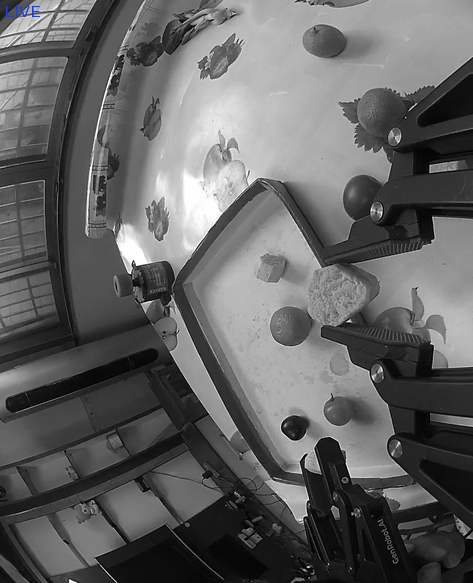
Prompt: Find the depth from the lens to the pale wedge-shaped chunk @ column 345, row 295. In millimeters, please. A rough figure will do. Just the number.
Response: 101

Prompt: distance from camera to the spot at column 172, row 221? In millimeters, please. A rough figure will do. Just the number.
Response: 362

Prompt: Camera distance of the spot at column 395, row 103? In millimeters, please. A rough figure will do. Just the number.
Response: 101

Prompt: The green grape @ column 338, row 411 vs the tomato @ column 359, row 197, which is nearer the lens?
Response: tomato

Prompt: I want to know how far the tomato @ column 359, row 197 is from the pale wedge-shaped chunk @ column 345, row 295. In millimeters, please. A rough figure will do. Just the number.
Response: 80

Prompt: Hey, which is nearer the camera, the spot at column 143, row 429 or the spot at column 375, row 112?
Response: spot at column 375, row 112

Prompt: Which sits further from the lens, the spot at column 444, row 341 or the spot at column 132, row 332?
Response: spot at column 132, row 332

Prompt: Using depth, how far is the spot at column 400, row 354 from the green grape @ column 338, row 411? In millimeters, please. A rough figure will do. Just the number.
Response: 153

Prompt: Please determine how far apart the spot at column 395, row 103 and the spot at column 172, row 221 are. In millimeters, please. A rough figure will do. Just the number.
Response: 324

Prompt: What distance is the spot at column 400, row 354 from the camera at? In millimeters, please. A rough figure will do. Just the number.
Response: 66

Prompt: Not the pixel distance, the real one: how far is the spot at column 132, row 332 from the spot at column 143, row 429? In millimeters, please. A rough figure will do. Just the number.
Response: 800

